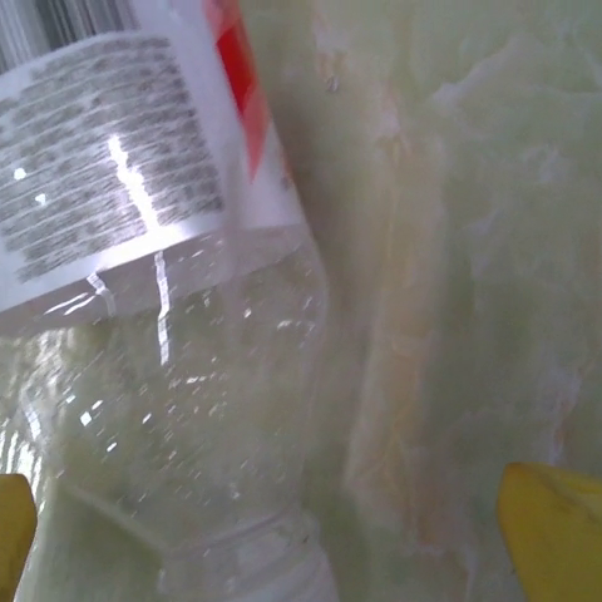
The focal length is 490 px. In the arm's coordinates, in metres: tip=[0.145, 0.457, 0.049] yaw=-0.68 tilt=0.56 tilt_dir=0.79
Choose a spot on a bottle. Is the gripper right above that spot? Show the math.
Bottle: at (131, 243)
Spot straight below the gripper: (256, 459)
Error right in the picture ≈ -0.019 m
Error up in the picture ≈ 0.041 m
Picture right, in the arm's axes = (cos(yaw), sin(yaw)) = (cos(-0.68), sin(-0.68)) = (0.778, -0.629)
Picture up, in the arm's axes = (-sin(yaw), cos(yaw)) = (0.629, 0.778)
Move = error right × picture right + error up × picture up = -0.019 × (0.778, -0.629) + 0.041 × (0.629, 0.778) = (0.011, 0.044) m
Goal = tip + move = (0.145, 0.457) + (0.011, 0.044) = (0.156, 0.501) m
Length of the move = √(0.011² + 0.044²) = 0.045 m
Lined up (within 0.02 m)? 0.045 ≥ 0.02, so no
